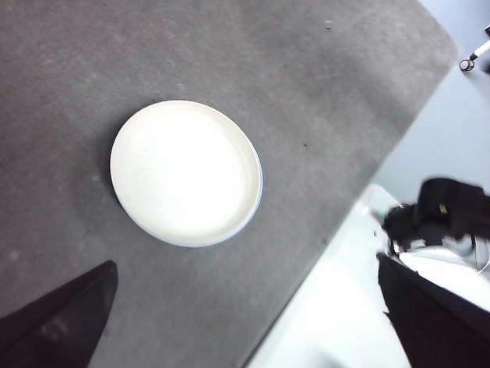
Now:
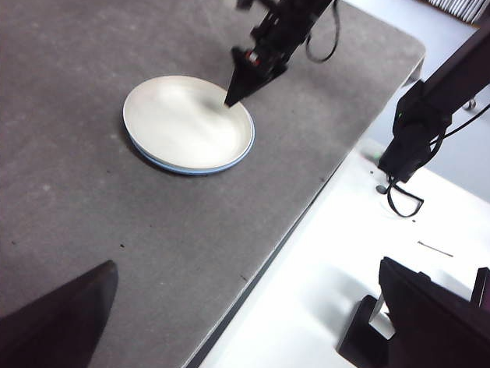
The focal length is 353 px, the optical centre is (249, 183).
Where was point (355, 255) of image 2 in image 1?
[343, 339]
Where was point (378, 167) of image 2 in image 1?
[383, 227]
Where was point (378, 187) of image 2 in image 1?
[378, 254]
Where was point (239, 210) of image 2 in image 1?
[234, 284]
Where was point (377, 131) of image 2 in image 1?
[388, 175]
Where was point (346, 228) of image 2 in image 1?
[339, 306]
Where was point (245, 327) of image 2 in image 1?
out of view
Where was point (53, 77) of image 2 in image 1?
[15, 74]
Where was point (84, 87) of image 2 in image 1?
[57, 94]
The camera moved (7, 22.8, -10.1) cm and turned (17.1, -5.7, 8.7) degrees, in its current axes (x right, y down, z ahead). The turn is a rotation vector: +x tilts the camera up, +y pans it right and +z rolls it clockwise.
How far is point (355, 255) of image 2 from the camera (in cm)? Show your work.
Same point in image 1: (343, 339)
Lens distortion: small
Corrected for the turn = (343, 339) rotated by (-17.1, 5.7, -8.7) degrees = (444, 474)
Parallax in y = 474 − 255 = 219 px
Pixels from centre = 474 − 183 = 291 px
Depth = (focal length × move down − pixels from centre × move ahead) / parallax = (353 × 22.8 − 291 × (-10.1)) / 219 = (8048.4 − (-2939.1)) / 219 = 10987.5 / 219 = 50.2 cm
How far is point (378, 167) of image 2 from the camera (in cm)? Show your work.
Same point in image 1: (383, 227)
Lens distortion: small
Corrected for the turn = (383, 227) rotated by (-17.1, 5.7, -8.7) degrees = (452, 319)
Parallax in y = 319 − 167 = 152 px
Pixels from centre = 319 − 183 = 136 px
Depth = (focal length × move down − pixels from centre × move ahead) / parallax = (353 × 22.8 − 136 × (-10.1)) / 152 = (8048.4 − (-1373.6)) / 152 = 9422 / 152 = 62.0 cm
